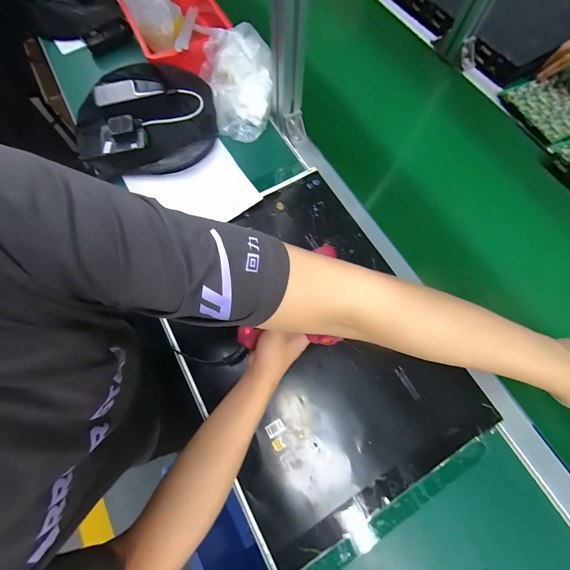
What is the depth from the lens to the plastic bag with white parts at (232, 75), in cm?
48.9
